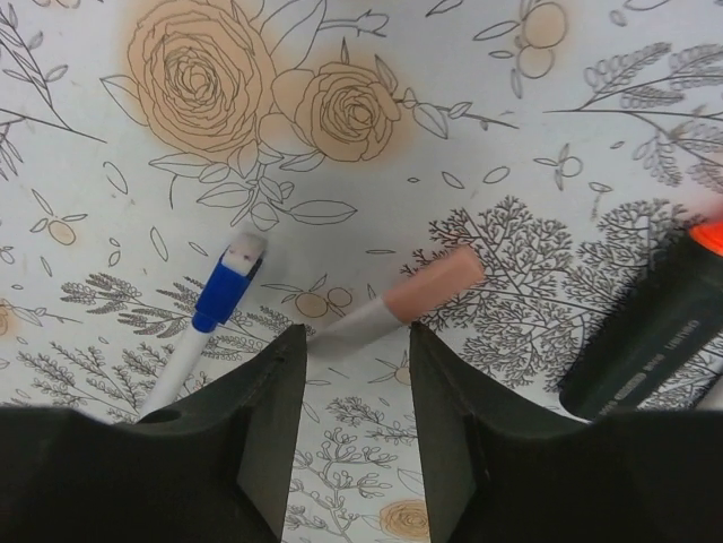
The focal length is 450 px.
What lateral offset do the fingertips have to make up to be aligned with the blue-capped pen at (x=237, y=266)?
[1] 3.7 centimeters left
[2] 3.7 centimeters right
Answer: [1] 3.7 centimeters left
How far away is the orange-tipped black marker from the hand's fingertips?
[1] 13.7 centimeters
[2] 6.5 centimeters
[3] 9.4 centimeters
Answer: [3] 9.4 centimeters
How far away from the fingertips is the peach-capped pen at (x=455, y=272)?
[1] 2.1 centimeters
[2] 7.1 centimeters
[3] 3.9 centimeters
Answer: [3] 3.9 centimeters
